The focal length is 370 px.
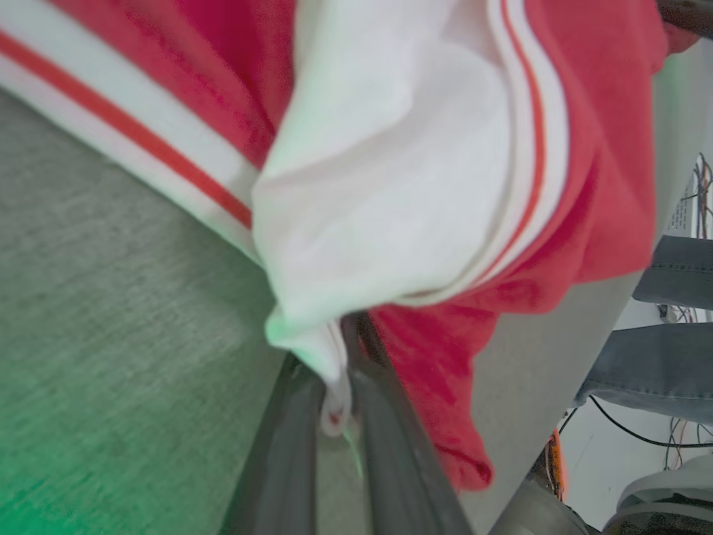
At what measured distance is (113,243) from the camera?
0.065 m

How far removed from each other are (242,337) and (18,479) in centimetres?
4.6

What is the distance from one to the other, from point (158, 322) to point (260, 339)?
0.022m

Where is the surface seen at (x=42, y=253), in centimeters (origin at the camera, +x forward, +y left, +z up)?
(6.0, 5.4, 0.2)

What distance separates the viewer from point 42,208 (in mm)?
59

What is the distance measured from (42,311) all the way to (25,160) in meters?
0.026

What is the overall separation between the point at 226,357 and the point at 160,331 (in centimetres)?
1.5

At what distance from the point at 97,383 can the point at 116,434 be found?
1.1 cm

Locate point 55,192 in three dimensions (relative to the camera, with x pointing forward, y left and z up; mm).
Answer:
(60, 53, 13)

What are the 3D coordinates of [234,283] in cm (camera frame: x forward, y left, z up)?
(7.8, 2.6, -0.3)

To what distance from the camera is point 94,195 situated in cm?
6.3

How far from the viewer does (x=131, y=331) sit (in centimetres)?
6.8

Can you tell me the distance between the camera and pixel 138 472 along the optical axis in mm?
72

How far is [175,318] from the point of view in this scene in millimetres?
72

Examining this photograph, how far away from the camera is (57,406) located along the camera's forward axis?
63mm

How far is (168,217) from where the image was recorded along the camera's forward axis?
0.070 m

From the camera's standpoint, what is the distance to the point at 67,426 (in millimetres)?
64
